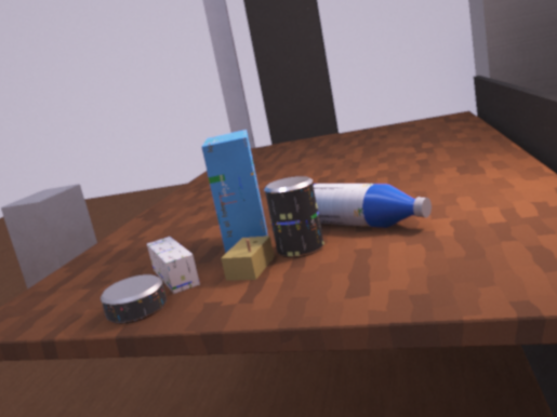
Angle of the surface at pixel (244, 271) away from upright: 0°
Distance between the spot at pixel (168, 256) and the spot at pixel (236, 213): 13.1cm
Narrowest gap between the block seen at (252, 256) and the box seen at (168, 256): 4.0cm
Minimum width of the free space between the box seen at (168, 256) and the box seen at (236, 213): 6.8cm
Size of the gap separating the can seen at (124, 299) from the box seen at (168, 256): 1.5cm
